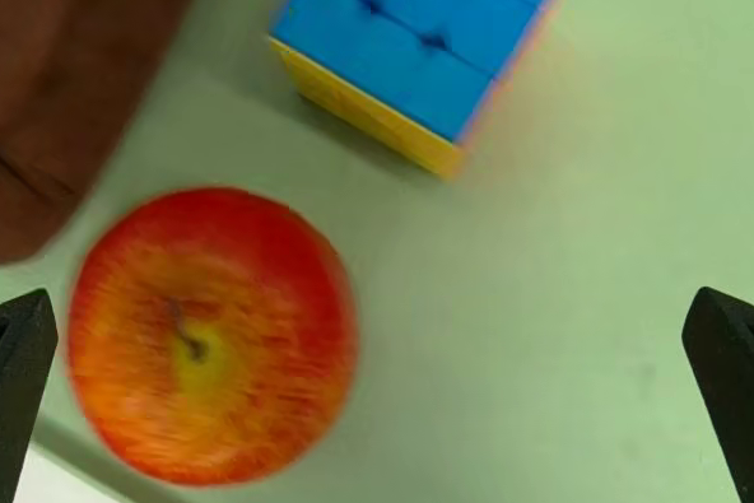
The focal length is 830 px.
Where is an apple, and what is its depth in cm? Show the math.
Pixel: (213, 316)
Endpoints: (212, 187), (212, 484)
Apparent size = 484 − 187 = 297 px
True size ≈ 7.1 cm
Depth = focal length × true size ÷ apparent size = 830 × 7.1 ÷ 297 = 19.8 cm
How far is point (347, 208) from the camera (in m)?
0.254
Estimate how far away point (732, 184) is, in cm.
24.0
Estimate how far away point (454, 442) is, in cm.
25.5
